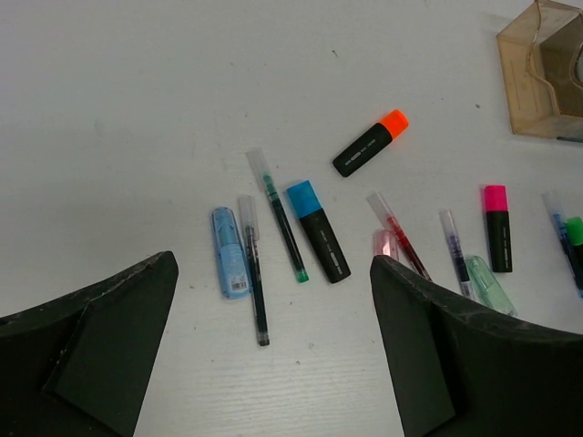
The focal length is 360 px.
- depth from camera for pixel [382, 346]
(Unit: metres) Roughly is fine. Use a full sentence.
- The distance between the lens and pixel [382, 346] is 0.36 m.
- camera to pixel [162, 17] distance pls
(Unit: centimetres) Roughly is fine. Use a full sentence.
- Measured from the camera, pixel [162, 17] is 37 cm away.
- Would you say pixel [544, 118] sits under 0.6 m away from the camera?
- yes
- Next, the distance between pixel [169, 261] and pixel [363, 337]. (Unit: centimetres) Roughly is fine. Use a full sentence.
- The vector from pixel [169, 261] to pixel [363, 337] has a length of 27 cm.
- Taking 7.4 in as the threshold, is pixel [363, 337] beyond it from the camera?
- yes
